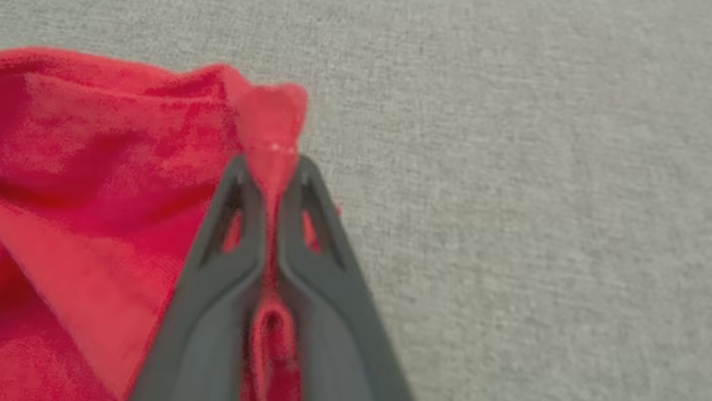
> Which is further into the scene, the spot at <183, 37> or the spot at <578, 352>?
The spot at <183, 37>.
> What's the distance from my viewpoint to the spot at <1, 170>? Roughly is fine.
12 centimeters.
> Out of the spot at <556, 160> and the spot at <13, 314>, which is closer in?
The spot at <13, 314>.
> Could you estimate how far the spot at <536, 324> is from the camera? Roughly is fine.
15 centimeters.
